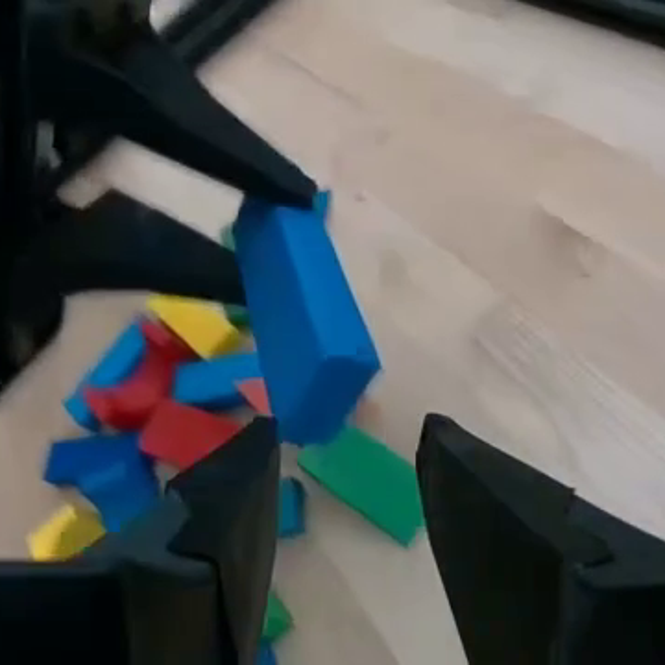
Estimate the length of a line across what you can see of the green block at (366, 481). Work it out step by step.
Actual size ≈ 2.8 cm
Endpoints: (350, 504), (390, 451)
Apparent size = √((390 − 350)² + (504 − 451)²) = 66 px
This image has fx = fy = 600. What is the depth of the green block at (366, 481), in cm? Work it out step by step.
Depth = focal length × actual size / apparent size = 600 × 2.8 / 66 = 25.5 cm
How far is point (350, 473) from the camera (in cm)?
25.9
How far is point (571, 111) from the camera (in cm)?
32.0
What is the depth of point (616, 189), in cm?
28.7
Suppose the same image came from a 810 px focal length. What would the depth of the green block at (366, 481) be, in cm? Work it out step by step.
Depth = focal length × actual size / apparent size = 810 × 2.8 / 66 = 34.4 cm
